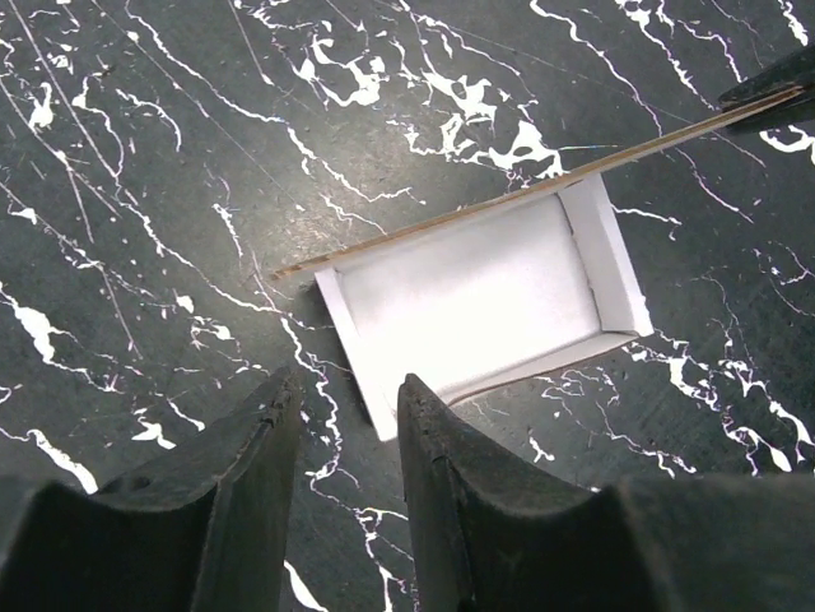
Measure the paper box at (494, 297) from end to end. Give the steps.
Real size: about 13.8 cm
Opposite edges: (347, 356), (623, 247)
Size in the image = sqrt((623 - 347)^2 + (356 - 247)^2) = 297 px
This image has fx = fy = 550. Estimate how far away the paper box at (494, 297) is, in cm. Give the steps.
Depth = focal length * real size / size in the image = 550 * 13.8 / 297 = 25.6 cm
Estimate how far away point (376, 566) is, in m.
0.262
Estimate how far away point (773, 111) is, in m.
0.153
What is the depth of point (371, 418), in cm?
26.3
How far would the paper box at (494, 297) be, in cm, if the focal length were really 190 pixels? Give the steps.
Depth = focal length * real size / size in the image = 190 * 13.8 / 297 = 8.8 cm
